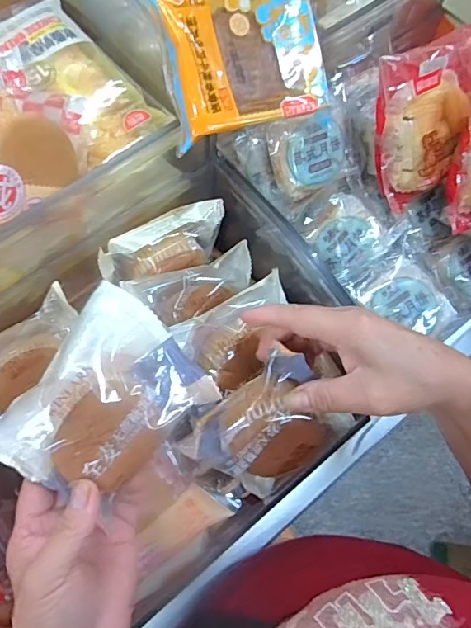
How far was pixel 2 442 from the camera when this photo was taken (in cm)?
29.3

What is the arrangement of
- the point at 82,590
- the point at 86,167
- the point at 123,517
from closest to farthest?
the point at 82,590 < the point at 123,517 < the point at 86,167

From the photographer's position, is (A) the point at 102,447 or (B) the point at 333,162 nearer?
(A) the point at 102,447

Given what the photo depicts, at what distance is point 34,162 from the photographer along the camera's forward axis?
0.32 m

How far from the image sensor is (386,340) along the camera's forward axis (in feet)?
1.02

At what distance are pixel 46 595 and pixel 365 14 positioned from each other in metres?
0.51

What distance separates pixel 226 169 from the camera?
414 mm

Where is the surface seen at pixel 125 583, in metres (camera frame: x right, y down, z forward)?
(-0.068, 0.166, 0.303)

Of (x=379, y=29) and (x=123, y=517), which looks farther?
(x=379, y=29)

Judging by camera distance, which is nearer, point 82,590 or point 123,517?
point 82,590

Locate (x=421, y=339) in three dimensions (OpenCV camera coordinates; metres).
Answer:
(0.117, 0.015, 0.316)

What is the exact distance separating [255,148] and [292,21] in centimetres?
9.4

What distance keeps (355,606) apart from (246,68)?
33.9cm

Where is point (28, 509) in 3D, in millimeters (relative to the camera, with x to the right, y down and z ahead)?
(-132, 123, 307)

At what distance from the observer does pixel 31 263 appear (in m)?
0.39

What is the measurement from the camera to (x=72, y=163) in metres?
0.34

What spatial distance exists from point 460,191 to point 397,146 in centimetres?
6.6

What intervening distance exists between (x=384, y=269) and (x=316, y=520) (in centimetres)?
95.7

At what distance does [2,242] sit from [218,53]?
0.654ft

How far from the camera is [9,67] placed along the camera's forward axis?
0.35m

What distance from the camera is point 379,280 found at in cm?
41.3

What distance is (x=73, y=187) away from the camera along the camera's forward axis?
0.35m

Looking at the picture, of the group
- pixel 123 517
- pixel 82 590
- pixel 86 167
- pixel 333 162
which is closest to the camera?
pixel 82 590
